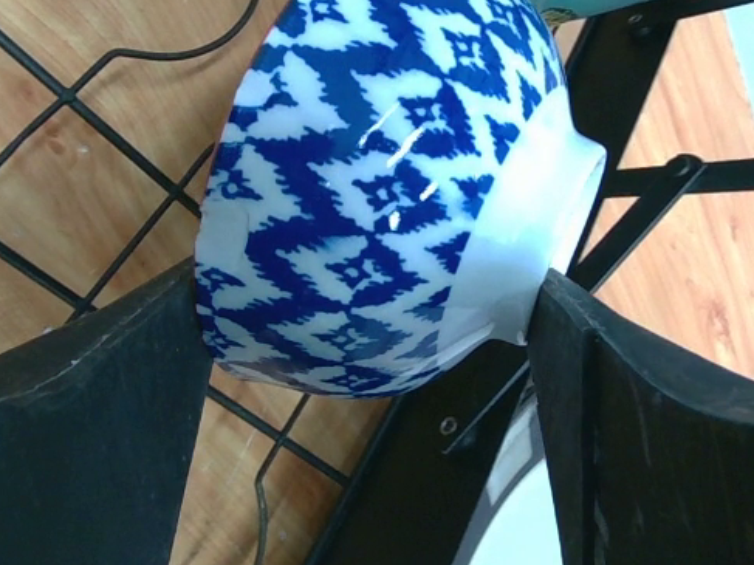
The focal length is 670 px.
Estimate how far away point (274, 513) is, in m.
0.22
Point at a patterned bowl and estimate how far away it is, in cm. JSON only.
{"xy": [383, 198], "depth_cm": 11.0}
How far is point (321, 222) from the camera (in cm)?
11.0
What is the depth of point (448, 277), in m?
0.12
